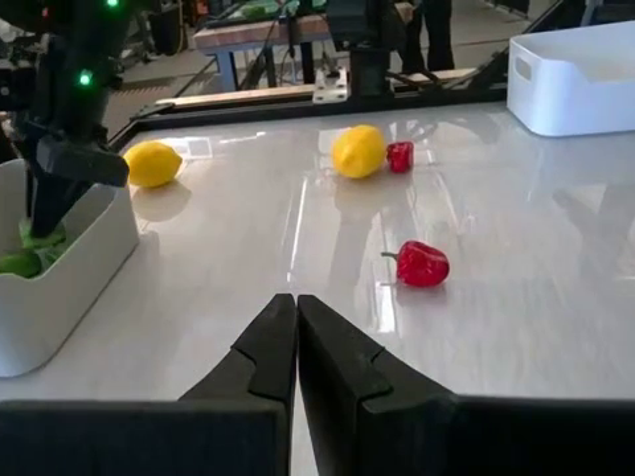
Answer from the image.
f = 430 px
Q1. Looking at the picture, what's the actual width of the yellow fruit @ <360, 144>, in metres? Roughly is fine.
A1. approximately 0.05 m

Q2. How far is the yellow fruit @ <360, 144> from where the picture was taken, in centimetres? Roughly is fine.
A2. approximately 42 cm

